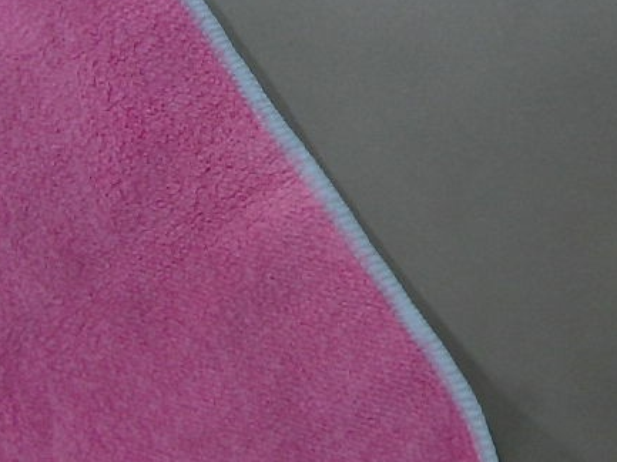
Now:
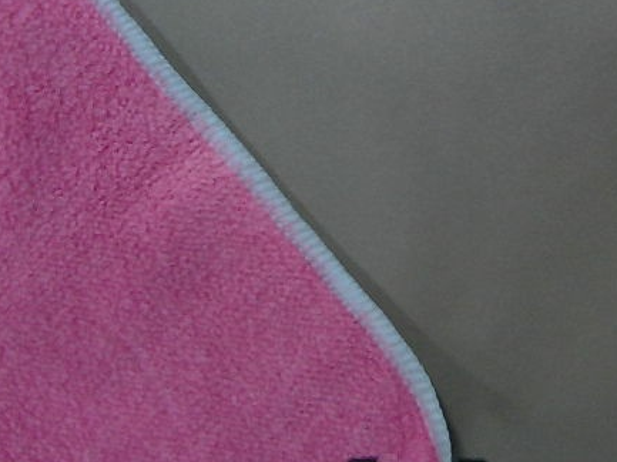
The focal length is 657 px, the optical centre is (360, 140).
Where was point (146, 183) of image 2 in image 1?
[241, 205]
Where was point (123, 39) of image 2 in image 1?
[232, 76]
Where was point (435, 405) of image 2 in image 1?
[484, 432]
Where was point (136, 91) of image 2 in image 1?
[239, 123]
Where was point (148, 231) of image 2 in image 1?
[240, 248]
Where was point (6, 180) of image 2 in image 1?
[117, 189]
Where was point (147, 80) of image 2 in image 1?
[250, 114]
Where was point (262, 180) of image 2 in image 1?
[344, 214]
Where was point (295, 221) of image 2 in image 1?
[371, 254]
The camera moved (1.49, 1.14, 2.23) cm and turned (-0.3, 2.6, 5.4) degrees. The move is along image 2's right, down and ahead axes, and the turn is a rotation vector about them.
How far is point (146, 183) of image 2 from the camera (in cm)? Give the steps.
Same point in image 1: (241, 205)
Lens distortion: small
Without the rotation = (241, 205) rotated by (0.3, -2.6, -5.4) degrees = (217, 215)
Parallax in x = 217 - 146 = 71 px
Pixels from centre = 217 - 360 = -143 px
Depth = (focal length * move right - pixels from centre * move ahead) / parallax = (657 * 1.49 - (-143) * 2.23) / 71 = (978.93 - (-318.89)) / 71 = 1297.82 / 71 = 18.3 cm
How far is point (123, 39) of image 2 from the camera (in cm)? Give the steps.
Same point in image 1: (232, 76)
Lens distortion: small
Without the rotation = (232, 76) rotated by (0.3, -2.6, -5.4) degrees = (195, 86)
Parallax in x = 195 - 123 = 72 px
Pixels from centre = 195 - 360 = -165 px
Depth = (focal length * move right - pixels from centre * move ahead) / parallax = (657 * 1.49 - (-165) * 2.23) / 72 = (978.93 - (-367.95)) / 72 = 1346.88 / 72 = 18.7 cm
